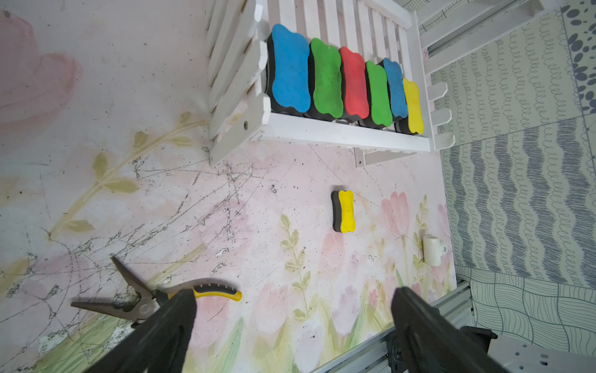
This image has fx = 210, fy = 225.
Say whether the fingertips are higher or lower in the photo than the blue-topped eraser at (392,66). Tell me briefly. In the photo, the fingertips appear lower than the blue-topped eraser at (392,66).
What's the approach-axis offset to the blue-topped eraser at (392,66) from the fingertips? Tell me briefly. 23.7 cm ahead.
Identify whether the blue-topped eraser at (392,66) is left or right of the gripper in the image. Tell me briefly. Right.
